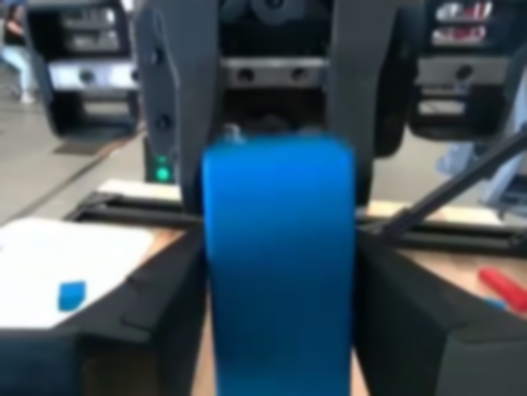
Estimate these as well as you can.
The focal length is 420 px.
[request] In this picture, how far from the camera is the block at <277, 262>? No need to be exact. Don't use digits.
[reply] three inches
